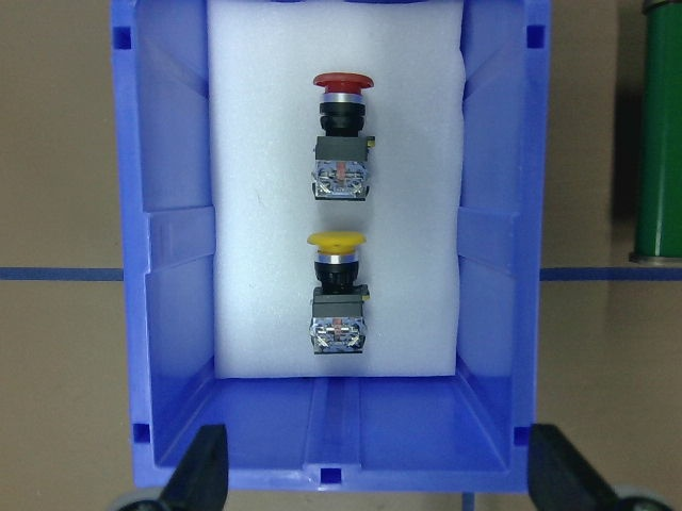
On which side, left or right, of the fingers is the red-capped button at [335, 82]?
Left
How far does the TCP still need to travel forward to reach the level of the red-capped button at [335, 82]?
6.6 in
